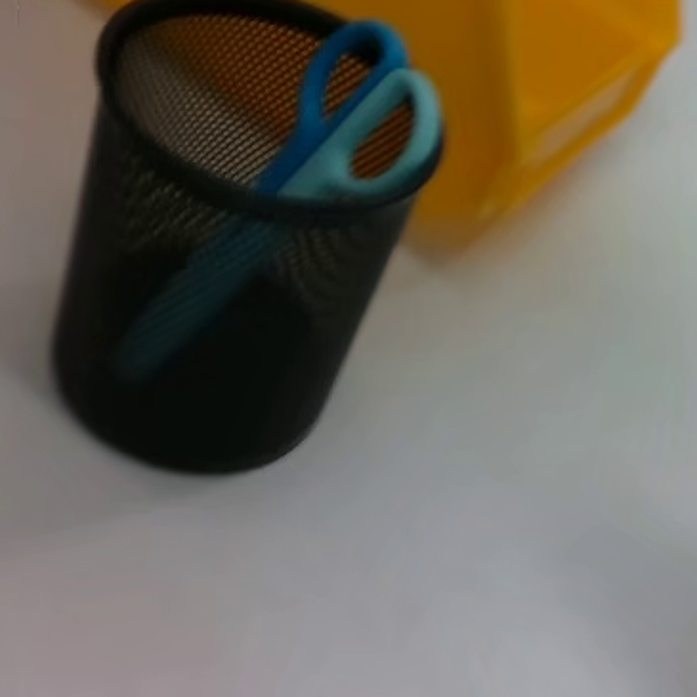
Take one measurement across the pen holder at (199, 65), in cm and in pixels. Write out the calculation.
Physical span ≈ 7.8 cm
Edge pixels: (81, 210), (387, 256)
Span in pixels = √((387 − 81)² + (256 − 210)²) = 309 px
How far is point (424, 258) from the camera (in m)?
0.44
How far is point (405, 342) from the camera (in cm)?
40.1
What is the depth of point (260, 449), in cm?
33.0
